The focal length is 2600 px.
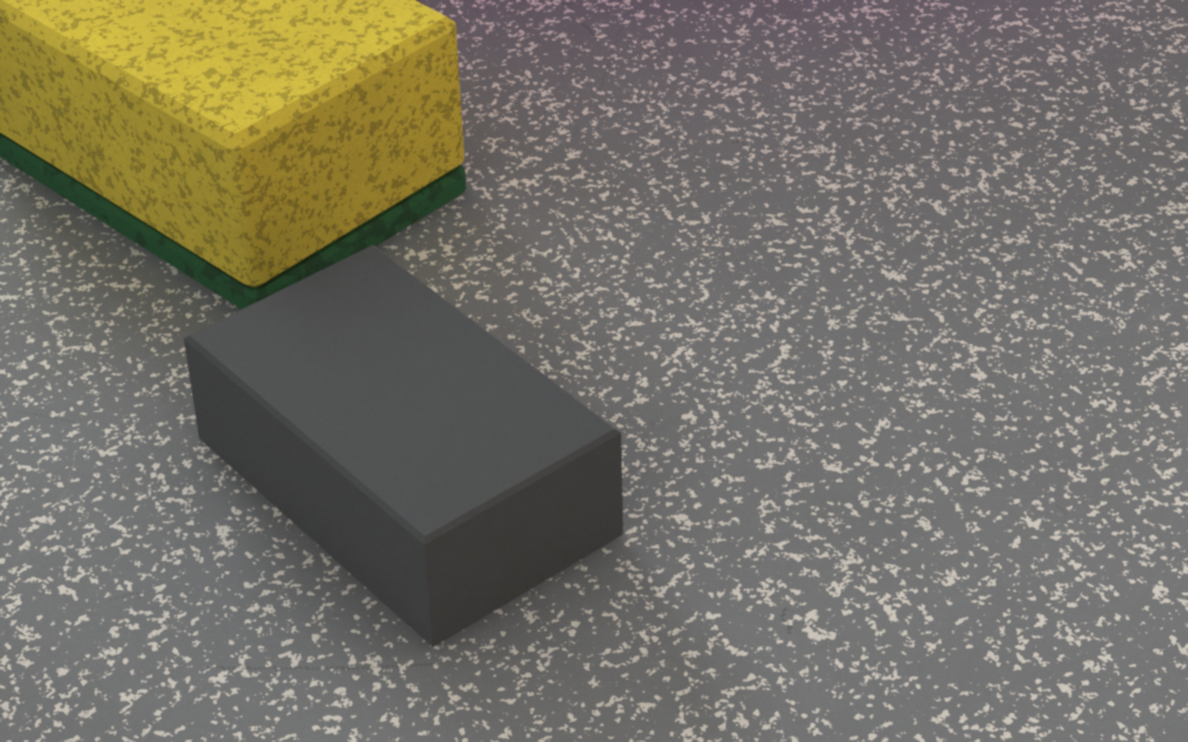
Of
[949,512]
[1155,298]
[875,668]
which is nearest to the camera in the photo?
[875,668]

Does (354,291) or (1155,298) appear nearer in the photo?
(354,291)

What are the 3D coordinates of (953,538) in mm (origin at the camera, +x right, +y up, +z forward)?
(60, -28, 433)

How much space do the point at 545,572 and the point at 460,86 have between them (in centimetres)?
15.0

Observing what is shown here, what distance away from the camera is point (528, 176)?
0.516m

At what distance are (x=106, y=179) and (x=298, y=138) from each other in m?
0.049

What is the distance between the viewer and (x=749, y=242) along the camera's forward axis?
49.8 centimetres

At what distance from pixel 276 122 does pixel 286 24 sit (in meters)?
0.031

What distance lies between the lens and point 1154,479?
1.455ft

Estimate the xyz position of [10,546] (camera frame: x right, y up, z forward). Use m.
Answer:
(-0.098, -0.029, 0.436)

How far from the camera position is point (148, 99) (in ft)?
1.543

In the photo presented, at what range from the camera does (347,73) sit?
1.551 feet

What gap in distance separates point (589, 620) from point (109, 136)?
140 millimetres

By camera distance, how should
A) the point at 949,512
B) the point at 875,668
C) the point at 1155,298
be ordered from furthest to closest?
the point at 1155,298 → the point at 949,512 → the point at 875,668

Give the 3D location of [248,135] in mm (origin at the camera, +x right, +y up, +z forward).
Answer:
(-61, 42, 459)

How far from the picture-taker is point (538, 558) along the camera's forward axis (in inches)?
16.62

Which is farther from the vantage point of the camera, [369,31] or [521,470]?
[369,31]

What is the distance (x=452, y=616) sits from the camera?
414 mm

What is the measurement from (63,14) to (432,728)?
0.551ft

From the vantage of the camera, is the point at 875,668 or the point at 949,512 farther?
the point at 949,512

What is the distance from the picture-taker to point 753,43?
55.2cm

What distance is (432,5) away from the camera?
1.859ft
